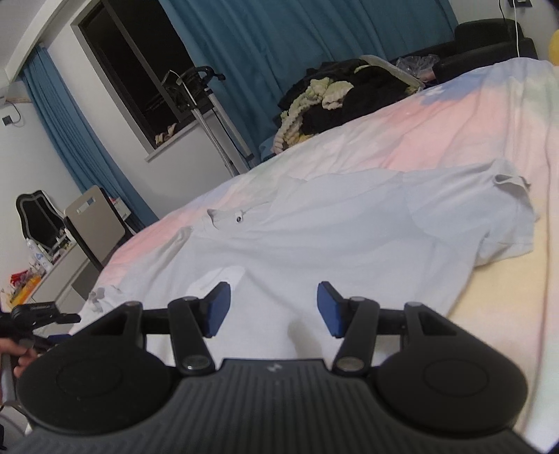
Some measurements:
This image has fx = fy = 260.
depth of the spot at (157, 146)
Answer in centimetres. Roughly 169.1 centimetres.
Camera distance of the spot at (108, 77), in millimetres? Approximately 1452 millimetres.
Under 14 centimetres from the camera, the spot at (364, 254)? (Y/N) N
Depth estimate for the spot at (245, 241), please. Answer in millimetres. It's 398 millimetres away.
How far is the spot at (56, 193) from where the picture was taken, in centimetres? Looks like 147.8 centimetres.
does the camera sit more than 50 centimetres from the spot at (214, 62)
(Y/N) Y
